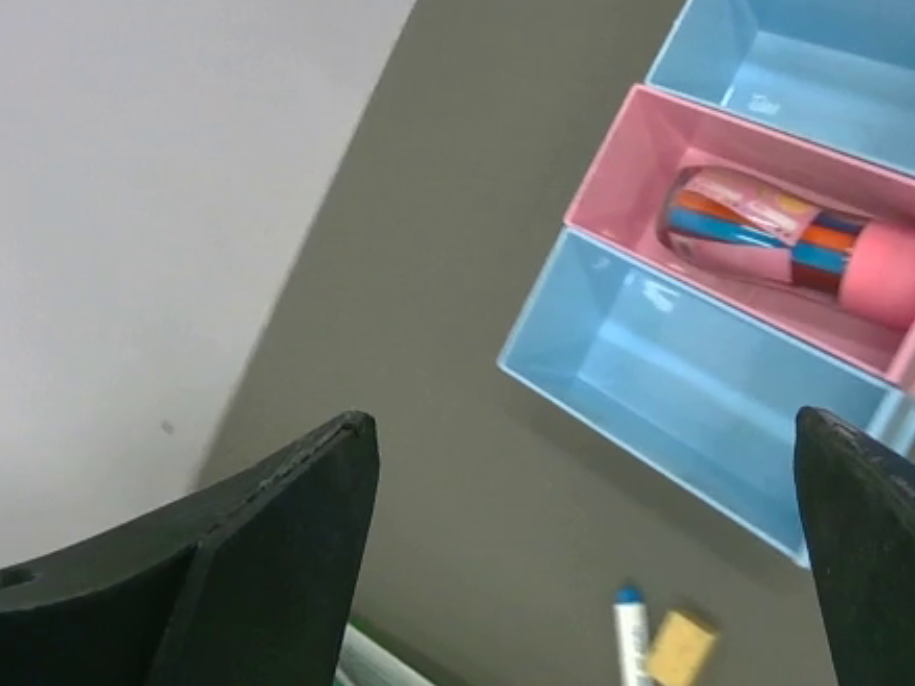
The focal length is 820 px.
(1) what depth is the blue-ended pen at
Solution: Roughly 15.5 inches
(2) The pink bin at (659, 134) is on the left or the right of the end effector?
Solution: Right
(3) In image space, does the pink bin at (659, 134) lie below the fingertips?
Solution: No
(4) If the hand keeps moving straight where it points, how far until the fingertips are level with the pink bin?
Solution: Roughly 10.0 inches
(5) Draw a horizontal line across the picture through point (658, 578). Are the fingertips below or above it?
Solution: Above
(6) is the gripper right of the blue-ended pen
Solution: No
